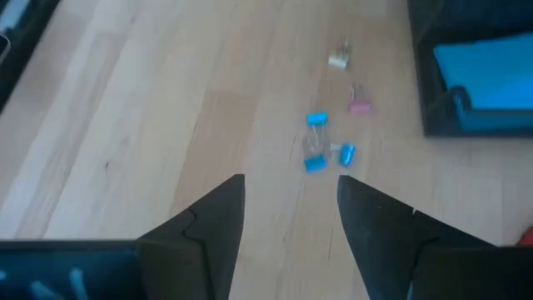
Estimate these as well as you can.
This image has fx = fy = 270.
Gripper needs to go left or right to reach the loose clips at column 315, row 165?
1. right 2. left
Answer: 1.
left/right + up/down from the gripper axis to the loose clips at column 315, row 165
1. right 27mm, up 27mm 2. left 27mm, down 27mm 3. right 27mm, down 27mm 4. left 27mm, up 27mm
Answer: 3.
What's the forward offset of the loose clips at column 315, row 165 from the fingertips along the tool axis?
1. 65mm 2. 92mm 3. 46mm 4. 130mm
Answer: 2.
